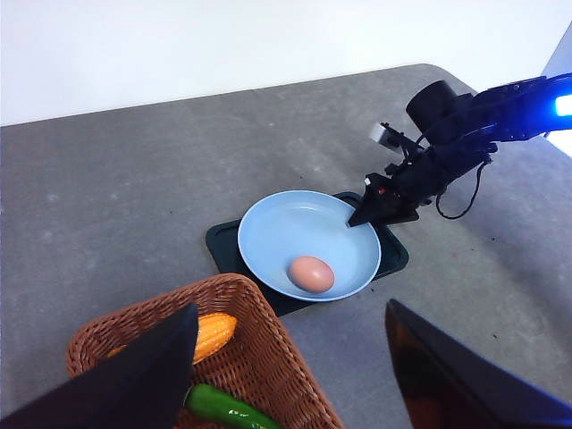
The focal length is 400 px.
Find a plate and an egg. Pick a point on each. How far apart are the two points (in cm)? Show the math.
Plate: pixel (292, 223), depth ≈ 62.6 cm
Egg: pixel (310, 273), depth ≈ 52.3 cm
Difference in the image plane ≈ 6.6 cm
Depth difference = 62.6 - 52.3 = 10.3 cm
Distance = √(difference in the image plane² + depth difference²) = √(6.6² + 10.3²) = 12.2 cm
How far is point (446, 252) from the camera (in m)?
0.65
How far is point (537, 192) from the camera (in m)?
0.80
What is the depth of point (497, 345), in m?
0.54
